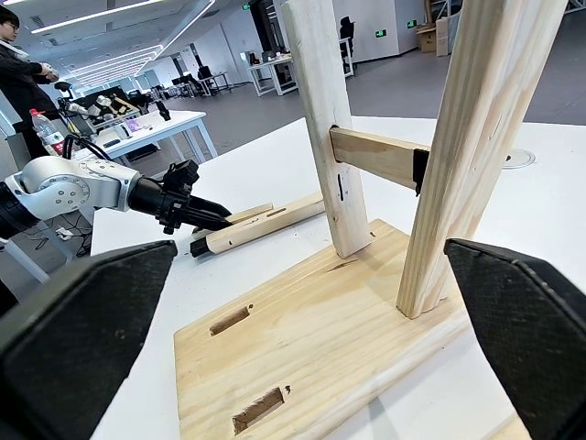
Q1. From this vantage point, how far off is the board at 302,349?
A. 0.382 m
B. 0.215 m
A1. B

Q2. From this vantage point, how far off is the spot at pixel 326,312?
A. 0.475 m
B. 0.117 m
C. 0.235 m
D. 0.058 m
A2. C

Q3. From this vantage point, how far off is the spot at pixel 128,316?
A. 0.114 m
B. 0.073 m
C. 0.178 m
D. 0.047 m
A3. B

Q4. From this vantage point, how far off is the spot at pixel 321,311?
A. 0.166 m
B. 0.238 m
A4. B

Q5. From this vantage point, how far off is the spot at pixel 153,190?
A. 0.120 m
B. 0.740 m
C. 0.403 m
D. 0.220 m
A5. C

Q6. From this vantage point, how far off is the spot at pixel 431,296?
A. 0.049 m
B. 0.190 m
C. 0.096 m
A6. B

